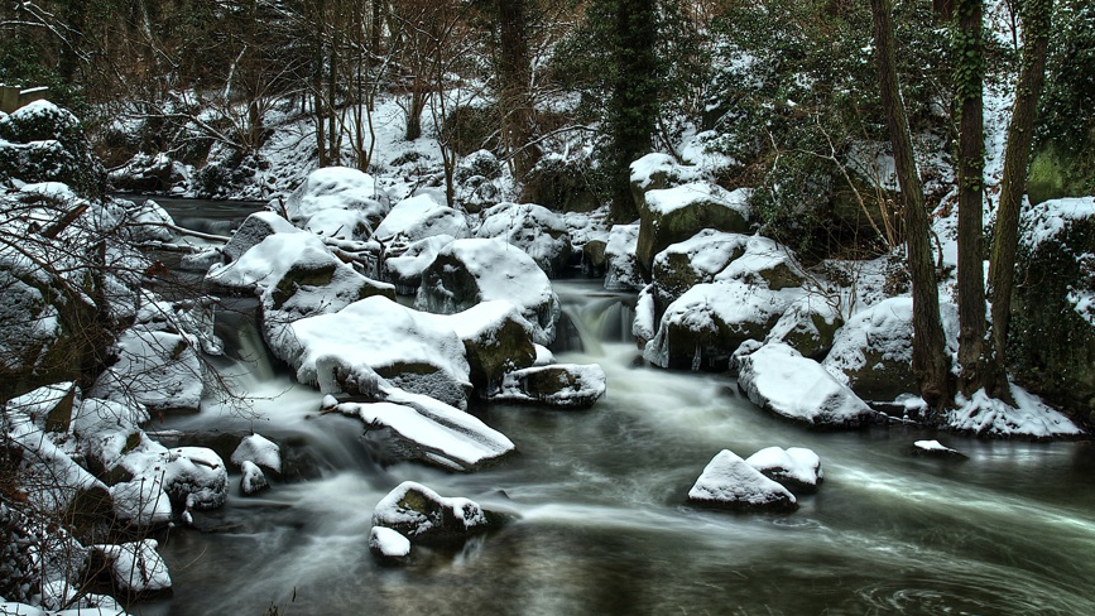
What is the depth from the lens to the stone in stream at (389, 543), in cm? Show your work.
Edges: (368, 543), (411, 543)
Physical span parallel to the image plane ≈ 33.2 cm
Apparent span = 411 − 368 = 43 px
Focal length ≈ 800 px
Distance = focal length × physical span / apparent span = 800 × 33.2 / 43 = 617.7 cm
